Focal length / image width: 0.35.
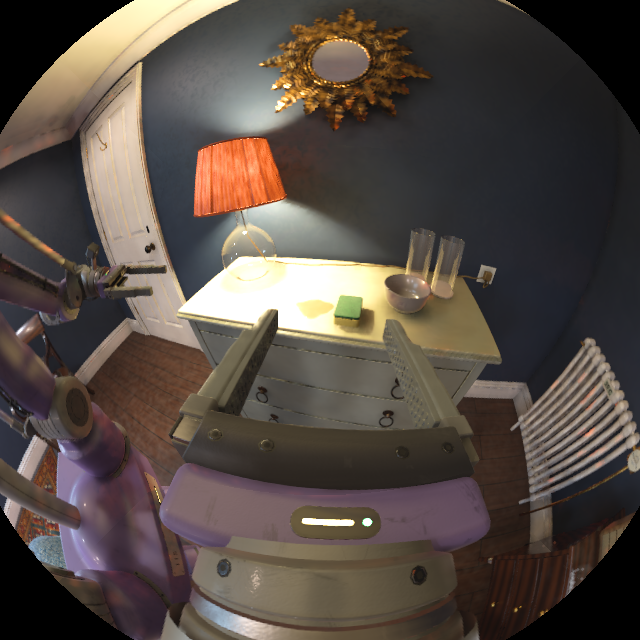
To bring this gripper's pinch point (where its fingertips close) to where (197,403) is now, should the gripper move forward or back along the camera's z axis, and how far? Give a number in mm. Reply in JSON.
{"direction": "back", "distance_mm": 98}

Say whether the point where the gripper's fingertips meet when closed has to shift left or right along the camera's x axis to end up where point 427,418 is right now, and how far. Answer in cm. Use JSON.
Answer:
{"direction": "right", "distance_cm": 3.6}

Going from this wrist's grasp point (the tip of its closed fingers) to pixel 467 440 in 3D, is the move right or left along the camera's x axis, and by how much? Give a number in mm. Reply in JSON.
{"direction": "right", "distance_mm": 47}

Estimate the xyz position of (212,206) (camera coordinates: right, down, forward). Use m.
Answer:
(-0.292, -0.309, 0.504)

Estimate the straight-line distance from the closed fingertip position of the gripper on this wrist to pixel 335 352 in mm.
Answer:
429

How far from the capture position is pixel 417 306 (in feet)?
1.753

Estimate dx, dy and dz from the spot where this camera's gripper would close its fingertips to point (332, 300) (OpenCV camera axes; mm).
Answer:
(27, -60, 477)

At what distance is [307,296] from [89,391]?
2.107 m

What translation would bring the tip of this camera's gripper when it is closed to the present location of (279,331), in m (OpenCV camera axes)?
(-0.113, 0.027, 0.398)

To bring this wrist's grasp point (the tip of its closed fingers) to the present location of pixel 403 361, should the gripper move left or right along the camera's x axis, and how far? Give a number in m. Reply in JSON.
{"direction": "right", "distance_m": 0.038}

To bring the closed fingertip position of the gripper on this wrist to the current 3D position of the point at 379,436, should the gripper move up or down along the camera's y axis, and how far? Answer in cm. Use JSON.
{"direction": "down", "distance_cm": 3.1}

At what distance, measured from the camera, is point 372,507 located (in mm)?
36

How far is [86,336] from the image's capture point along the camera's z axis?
4.201 feet

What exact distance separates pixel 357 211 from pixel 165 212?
1.009 meters

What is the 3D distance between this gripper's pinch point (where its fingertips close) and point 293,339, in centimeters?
43.9

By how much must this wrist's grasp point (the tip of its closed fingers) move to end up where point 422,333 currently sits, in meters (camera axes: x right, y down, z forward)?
(0.249, 0.031, 0.352)

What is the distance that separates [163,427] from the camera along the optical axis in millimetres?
1081

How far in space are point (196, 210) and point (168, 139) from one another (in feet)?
2.170

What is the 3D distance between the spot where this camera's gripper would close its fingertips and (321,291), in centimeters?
52.6

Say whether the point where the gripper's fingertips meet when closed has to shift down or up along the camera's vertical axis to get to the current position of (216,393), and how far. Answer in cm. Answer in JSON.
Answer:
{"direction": "down", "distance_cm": 2.6}
